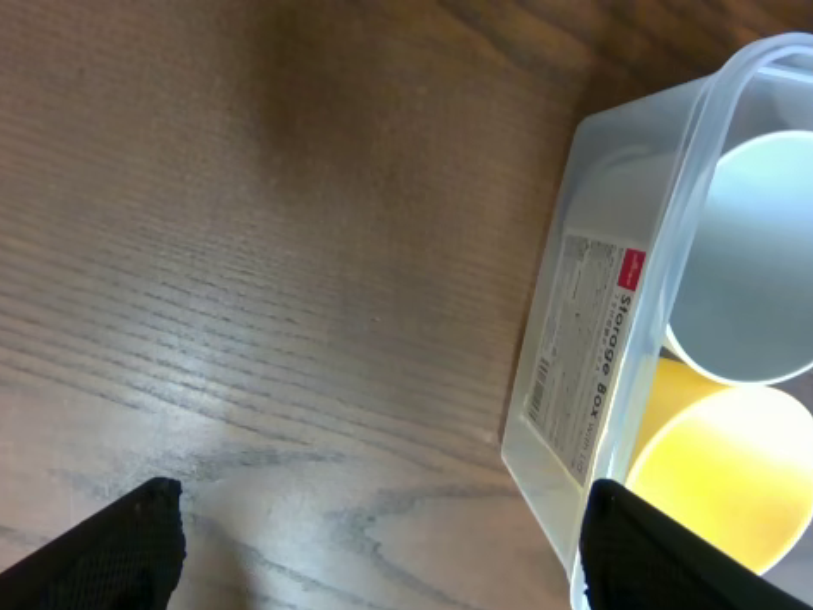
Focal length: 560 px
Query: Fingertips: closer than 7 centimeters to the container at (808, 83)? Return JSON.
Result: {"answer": false}
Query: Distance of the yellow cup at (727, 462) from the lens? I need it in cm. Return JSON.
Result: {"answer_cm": 20.3}
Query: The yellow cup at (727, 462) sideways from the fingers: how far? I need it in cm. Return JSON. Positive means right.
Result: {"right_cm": 12.9}
